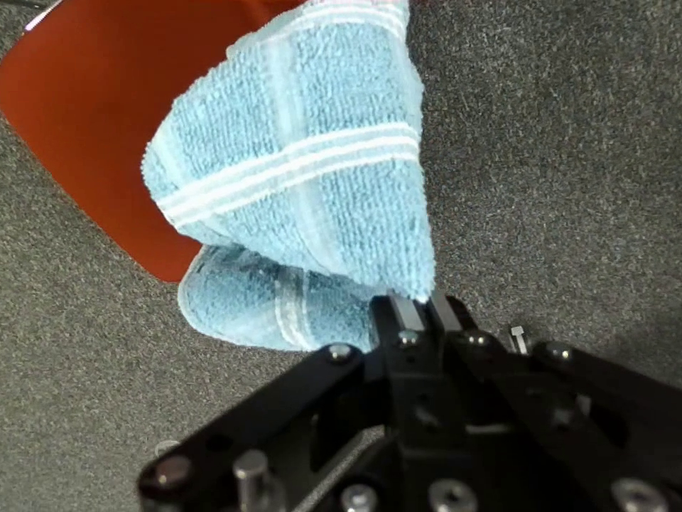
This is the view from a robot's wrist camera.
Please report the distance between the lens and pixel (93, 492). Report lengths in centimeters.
183.9cm

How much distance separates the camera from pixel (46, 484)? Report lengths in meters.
1.831m

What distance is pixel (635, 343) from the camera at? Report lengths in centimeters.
141.5cm

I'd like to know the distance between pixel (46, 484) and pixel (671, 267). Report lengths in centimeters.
223.1cm

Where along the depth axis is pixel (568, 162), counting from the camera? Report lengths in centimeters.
117.1cm

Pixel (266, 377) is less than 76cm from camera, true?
No

